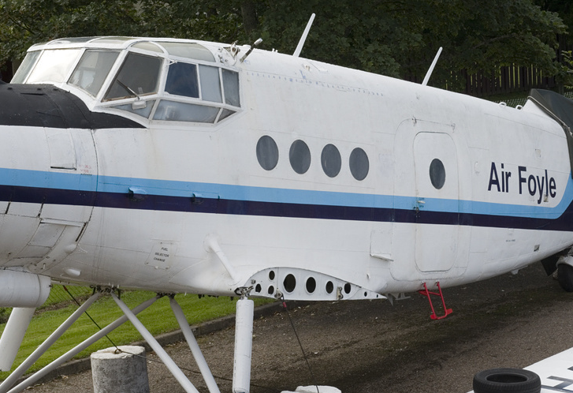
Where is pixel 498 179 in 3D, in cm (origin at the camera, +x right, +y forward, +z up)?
(260, 1254, 21)

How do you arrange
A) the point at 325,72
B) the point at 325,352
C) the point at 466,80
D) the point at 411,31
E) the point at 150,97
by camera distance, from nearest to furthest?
the point at 150,97 < the point at 325,72 < the point at 325,352 < the point at 411,31 < the point at 466,80

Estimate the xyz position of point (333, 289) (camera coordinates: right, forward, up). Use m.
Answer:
(0.46, 10.09, -0.90)

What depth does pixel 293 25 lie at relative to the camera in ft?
51.0

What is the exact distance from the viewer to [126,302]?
1694 cm

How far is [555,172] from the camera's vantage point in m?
13.9

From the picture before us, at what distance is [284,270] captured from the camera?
9.62m

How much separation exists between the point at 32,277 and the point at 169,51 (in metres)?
2.24

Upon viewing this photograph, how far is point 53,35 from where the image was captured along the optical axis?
15425 mm

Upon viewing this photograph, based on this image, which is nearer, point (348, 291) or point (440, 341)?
point (348, 291)

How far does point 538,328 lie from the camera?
13.3m

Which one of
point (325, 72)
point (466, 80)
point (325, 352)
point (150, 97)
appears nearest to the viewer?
point (150, 97)

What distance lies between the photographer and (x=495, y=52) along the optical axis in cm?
1837

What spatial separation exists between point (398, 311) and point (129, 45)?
285 inches

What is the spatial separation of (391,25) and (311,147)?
257 inches

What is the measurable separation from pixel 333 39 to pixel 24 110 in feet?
25.7

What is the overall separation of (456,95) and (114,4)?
616cm

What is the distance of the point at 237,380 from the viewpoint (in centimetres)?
893

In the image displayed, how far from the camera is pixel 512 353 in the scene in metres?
12.2

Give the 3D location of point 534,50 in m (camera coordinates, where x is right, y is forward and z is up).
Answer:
(4.41, 18.07, 2.58)

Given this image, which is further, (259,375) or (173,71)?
(259,375)

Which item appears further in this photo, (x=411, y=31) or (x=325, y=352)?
(x=411, y=31)

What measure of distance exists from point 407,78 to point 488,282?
493cm
